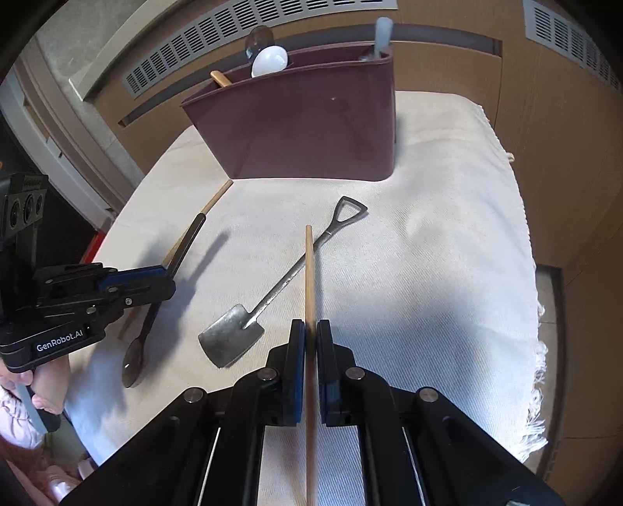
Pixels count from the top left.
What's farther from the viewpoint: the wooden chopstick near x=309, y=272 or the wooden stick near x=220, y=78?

The wooden stick.

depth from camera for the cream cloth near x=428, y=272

Approximately 13 cm.

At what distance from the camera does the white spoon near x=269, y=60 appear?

Approximately 15 cm.

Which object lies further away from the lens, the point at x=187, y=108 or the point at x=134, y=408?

Farther: the point at x=187, y=108

